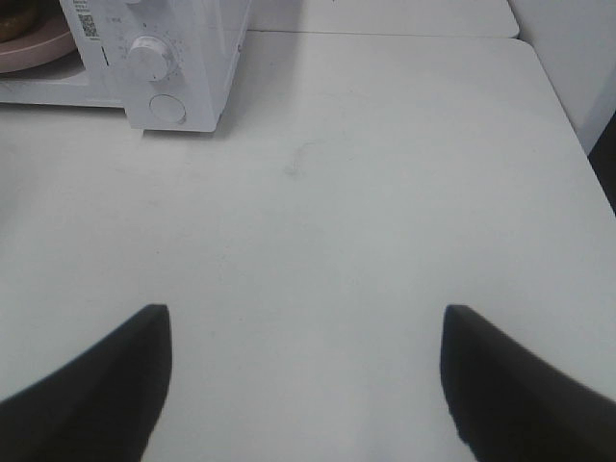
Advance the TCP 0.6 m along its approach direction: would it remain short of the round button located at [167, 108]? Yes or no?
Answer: no
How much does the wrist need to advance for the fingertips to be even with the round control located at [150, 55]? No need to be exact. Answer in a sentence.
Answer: The forward offset of the round control located at [150, 55] from the gripper's fingertips along the gripper's axis is 14 in.
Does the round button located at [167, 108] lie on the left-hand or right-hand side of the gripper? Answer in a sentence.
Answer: Aligning the TCP with the round button located at [167, 108] requires a shift to the left.
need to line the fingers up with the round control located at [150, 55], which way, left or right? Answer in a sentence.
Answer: To line up with the round control located at [150, 55], the gripper must shift left.
